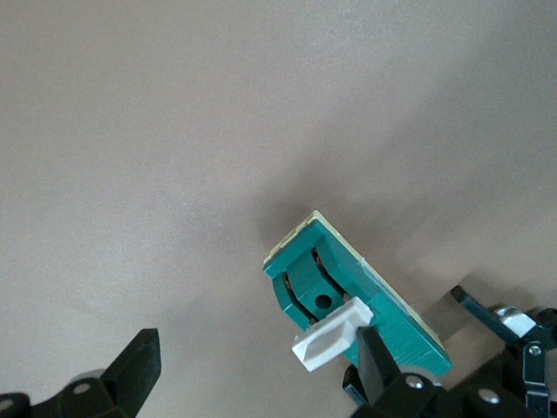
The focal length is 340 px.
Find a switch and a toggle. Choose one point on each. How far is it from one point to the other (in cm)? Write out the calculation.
Switch: pixel (383, 300), depth ≈ 18.6 cm
Toggle: pixel (332, 338), depth ≈ 15.8 cm
Offset in the image plane ≈ 3.4 cm
Depth offset = 18.6 - 15.8 = 2.8 cm
Total distance = √(offset in the image plane² + depth offset²) = √(3.4² + 2.8²) = 4.4 cm
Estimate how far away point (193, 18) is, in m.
0.187
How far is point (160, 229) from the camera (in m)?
0.222
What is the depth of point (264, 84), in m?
0.192
